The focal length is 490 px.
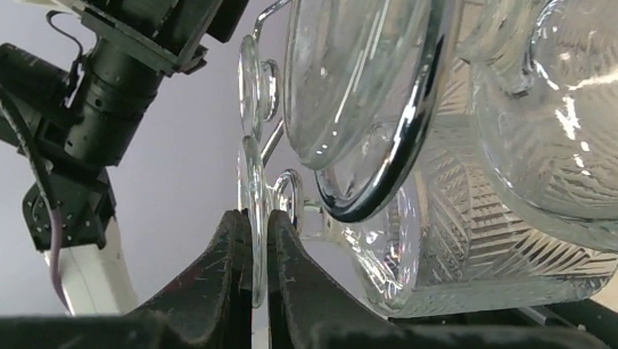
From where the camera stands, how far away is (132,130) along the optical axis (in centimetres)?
39.5

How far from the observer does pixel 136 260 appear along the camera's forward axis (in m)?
0.79

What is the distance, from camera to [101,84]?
14.08 inches

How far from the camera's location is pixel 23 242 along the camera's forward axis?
2.455 ft

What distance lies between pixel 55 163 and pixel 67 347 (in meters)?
0.40

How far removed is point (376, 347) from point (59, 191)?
405 millimetres

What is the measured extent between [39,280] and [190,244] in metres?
0.25

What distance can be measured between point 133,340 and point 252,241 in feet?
0.28

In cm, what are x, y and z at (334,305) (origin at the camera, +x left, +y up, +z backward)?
(-0.4, -2.1, -8.0)

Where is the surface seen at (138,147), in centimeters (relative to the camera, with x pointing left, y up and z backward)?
(27.1, 4.3, -76.2)

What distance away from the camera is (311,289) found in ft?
0.29

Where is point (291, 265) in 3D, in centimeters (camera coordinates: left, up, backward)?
(0.4, -1.8, -9.9)

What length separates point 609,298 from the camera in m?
0.45

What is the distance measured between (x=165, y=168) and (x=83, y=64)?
412mm

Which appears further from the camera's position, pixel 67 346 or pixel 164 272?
pixel 164 272

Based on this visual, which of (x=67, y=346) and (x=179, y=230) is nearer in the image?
(x=67, y=346)

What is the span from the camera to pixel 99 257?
42.4cm

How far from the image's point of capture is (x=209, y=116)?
0.78 m

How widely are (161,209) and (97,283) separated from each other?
359 mm

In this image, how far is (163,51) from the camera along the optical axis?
0.31 metres
